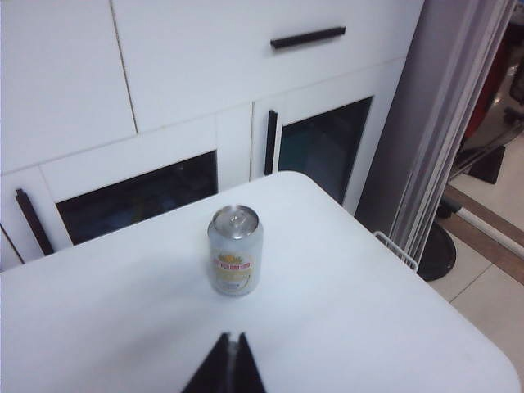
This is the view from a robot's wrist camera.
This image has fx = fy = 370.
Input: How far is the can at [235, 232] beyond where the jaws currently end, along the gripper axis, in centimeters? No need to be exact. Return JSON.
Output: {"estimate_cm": 28}
